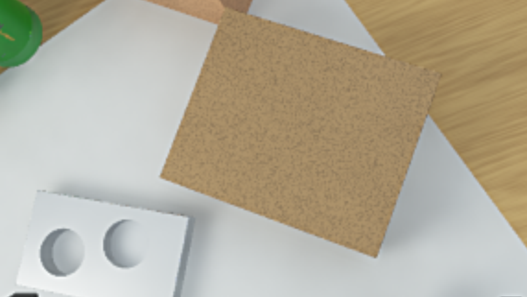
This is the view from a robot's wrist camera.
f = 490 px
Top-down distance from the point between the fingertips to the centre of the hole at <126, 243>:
7.3 inches
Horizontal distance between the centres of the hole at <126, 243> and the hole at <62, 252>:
2.3 inches
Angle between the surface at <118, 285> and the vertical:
90 deg
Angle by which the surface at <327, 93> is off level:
0 deg
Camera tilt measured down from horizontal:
74 deg
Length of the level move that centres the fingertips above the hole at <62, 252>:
9.6 inches
